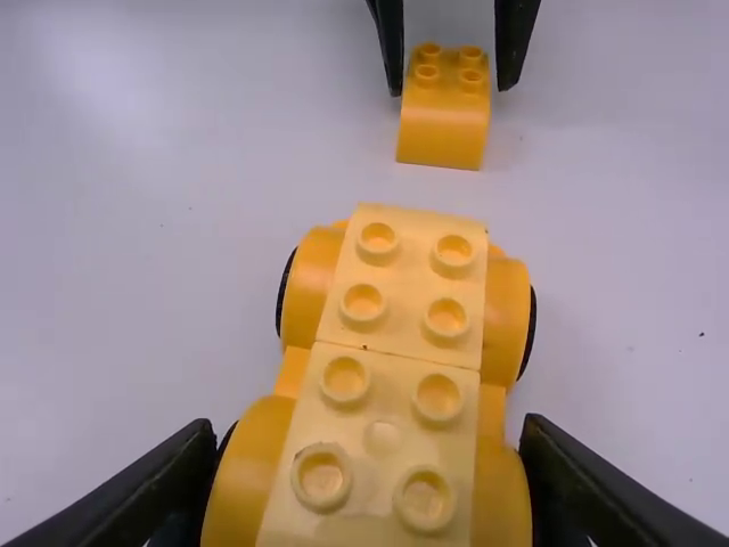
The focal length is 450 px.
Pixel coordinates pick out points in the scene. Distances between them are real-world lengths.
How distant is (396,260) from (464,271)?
14 millimetres

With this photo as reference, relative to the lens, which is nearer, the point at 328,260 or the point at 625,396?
the point at 328,260

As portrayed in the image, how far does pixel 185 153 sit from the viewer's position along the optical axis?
0.569ft

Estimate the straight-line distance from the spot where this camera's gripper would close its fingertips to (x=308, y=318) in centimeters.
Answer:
2.9

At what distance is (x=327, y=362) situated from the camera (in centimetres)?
7.8

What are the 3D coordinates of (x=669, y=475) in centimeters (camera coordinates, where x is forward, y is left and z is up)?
(11.0, -7.5, -4.9)

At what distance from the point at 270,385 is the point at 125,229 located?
78 mm

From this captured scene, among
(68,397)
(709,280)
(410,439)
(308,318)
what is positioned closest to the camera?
(410,439)

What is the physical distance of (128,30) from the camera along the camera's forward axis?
0.740 feet

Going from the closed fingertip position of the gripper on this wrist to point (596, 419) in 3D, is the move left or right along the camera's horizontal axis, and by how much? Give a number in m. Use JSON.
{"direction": "right", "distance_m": 0.060}

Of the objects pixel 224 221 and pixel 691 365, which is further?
pixel 224 221

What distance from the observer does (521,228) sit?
0.154 m

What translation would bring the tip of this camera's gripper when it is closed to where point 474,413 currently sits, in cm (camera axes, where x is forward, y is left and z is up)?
(-1.9, -1.8, 1.2)

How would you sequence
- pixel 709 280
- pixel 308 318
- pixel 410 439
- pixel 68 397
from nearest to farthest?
pixel 410 439, pixel 308 318, pixel 68 397, pixel 709 280

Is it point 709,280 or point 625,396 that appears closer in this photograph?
point 625,396

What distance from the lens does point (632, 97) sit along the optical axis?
0.655 feet

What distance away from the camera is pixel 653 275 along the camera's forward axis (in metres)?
0.144

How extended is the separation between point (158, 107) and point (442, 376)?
175 mm

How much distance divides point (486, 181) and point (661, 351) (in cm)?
8.0

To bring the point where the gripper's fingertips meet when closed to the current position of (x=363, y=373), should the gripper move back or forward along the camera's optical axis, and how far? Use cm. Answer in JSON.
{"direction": "back", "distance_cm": 1.8}

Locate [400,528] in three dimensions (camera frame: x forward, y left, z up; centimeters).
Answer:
(6.5, -0.5, -3.7)

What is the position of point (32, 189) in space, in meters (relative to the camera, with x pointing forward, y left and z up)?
(0.161, 0.122, 0.032)

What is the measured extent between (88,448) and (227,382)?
0.037 meters

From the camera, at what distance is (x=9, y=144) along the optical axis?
17.5 cm

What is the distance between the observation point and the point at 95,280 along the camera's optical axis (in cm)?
13.9

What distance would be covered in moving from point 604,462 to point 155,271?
13.1cm

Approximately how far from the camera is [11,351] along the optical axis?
4.95 inches
